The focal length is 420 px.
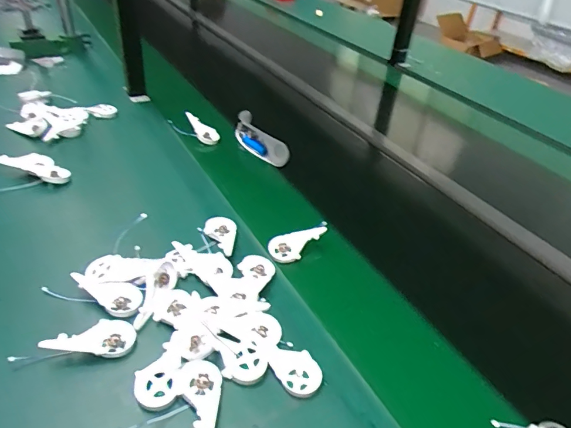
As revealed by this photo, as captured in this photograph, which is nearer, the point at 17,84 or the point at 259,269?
the point at 259,269

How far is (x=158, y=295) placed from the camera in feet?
1.813

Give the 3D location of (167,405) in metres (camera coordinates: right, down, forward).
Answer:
(-0.123, 0.201, 0.439)

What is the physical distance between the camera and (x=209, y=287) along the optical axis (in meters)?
0.564

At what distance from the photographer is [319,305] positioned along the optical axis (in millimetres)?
608

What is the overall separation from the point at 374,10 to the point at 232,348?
2647mm

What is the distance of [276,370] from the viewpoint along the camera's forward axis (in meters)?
0.475

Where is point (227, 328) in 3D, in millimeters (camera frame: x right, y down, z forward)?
(-70, 139, 509)

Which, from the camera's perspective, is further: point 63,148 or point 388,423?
point 63,148

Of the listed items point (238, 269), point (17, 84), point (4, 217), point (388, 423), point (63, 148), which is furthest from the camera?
point (17, 84)

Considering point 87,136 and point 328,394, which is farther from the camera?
point 87,136

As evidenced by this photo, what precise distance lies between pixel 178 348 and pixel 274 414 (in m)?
0.134

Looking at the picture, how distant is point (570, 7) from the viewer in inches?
8.29

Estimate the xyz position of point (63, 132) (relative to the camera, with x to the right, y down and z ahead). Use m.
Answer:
(-0.472, -0.174, 0.893)

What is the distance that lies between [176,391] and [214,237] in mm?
257

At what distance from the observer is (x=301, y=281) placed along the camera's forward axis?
2.064 ft

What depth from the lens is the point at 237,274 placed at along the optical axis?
1.909 ft

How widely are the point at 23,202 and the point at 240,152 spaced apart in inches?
16.51

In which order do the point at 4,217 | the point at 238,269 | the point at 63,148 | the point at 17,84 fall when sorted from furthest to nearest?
1. the point at 17,84
2. the point at 63,148
3. the point at 4,217
4. the point at 238,269

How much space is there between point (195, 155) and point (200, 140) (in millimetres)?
36

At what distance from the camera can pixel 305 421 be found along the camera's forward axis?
1.460 feet

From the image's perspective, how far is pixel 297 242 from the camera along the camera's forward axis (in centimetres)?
65.3

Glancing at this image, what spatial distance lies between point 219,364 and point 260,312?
0.079 metres
